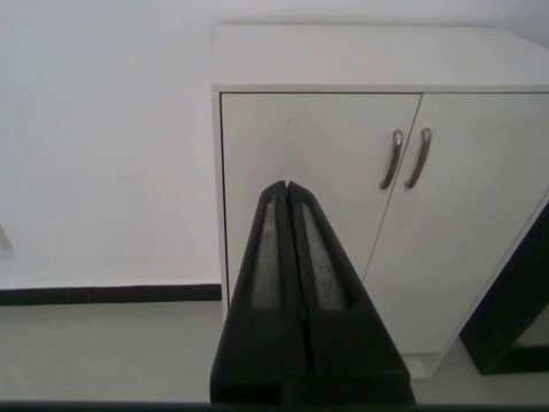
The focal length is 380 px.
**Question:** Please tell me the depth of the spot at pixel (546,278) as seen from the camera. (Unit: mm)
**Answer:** 763 millimeters.

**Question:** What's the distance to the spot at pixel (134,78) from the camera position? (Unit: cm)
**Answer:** 67.9 centimeters.

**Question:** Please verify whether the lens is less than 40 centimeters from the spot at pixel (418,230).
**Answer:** Nope.

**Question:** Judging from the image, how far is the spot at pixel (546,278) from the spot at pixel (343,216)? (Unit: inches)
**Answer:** 19.2 inches.

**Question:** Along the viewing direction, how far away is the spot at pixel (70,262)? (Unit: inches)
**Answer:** 37.8 inches.

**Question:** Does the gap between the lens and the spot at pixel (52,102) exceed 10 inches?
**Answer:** Yep.

